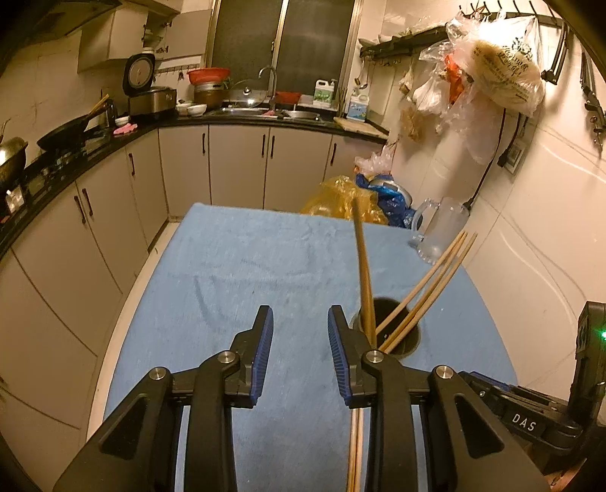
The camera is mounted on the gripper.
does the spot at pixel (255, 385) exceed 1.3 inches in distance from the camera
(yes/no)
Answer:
yes
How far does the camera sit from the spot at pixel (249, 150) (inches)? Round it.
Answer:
Around 50 inches.
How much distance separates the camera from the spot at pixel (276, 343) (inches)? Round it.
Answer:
Roughly 12 inches from the viewpoint.
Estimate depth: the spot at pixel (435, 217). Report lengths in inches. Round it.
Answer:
Approximately 18 inches.
